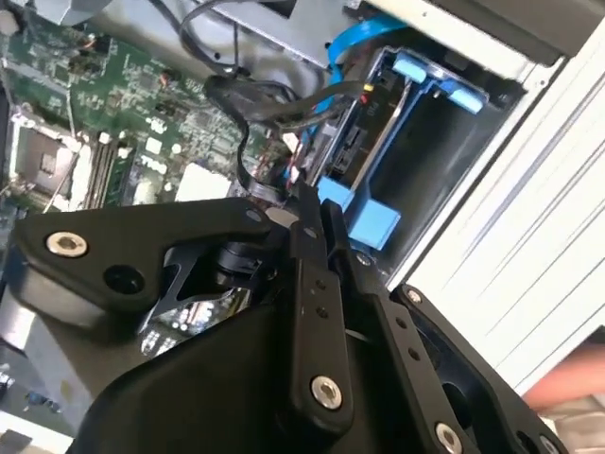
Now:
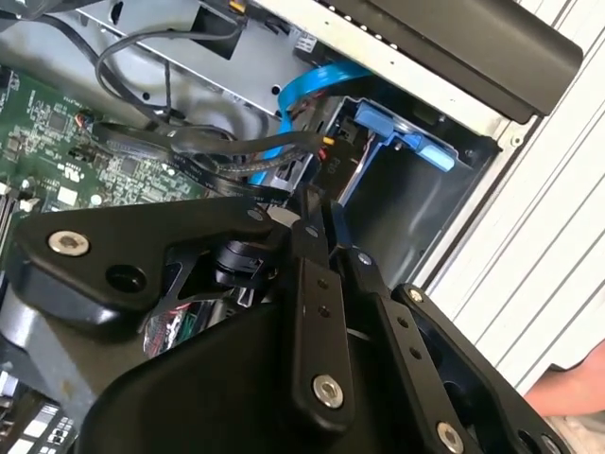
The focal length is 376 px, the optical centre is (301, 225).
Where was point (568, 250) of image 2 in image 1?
out of view
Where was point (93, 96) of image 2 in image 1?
[174, 58]
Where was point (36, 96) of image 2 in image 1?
[130, 59]
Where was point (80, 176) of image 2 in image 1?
[164, 128]
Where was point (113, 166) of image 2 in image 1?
[190, 120]
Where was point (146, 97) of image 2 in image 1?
[217, 57]
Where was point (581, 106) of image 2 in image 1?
out of view
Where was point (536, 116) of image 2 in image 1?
[562, 59]
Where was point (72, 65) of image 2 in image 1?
[157, 31]
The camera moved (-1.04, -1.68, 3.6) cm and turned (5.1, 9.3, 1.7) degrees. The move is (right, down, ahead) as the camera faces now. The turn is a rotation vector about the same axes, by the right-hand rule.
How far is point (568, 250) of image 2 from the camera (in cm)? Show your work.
In image 1: out of view, so can't triangulate
Depth by eye: about 35.3 cm
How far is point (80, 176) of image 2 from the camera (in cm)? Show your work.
In image 1: (164, 128)
Lens distortion: small
Corrected for the turn = (164, 128) rotated by (-5.1, -9.3, -1.7) degrees = (91, 162)
Parallax in y = 162 - 176 = -14 px
Pixels from centre = 162 - 225 = -63 px
Depth = (focal length * move down - pixels from centre * move ahead) / parallax = (376 * (-1.68) - (-63) * 3.6) / (-14) = (-631.68 - (-226.8)) / (-14) = -404.88 / (-14) = 28.9 cm
